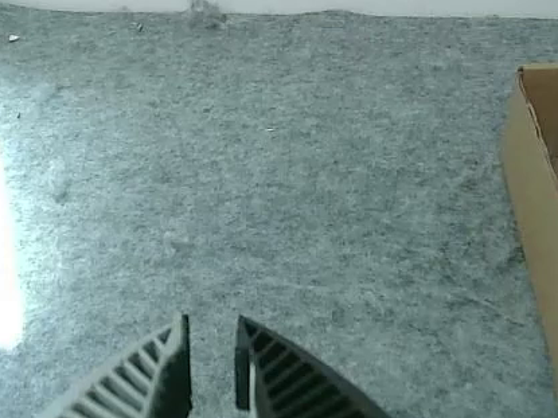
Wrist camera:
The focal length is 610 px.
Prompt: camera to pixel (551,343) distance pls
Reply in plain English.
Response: Estimated at 0.234 metres.

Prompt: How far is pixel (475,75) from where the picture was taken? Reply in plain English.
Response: It's roughly 0.387 metres from the lens.

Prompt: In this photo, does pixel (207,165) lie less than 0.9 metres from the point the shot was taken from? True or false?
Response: true

